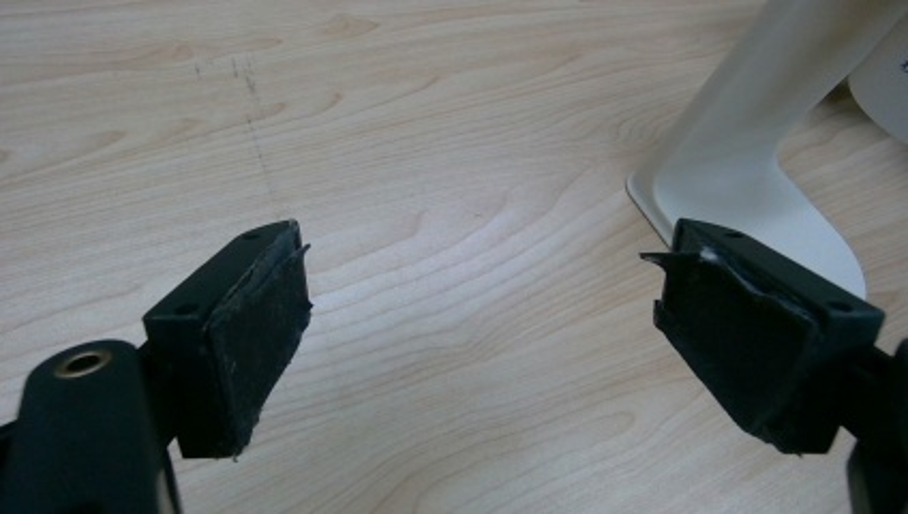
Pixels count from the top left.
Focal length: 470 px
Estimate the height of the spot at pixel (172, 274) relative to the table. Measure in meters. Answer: 0.000 m
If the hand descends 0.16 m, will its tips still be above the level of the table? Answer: no
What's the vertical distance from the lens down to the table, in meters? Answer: 0.201 m
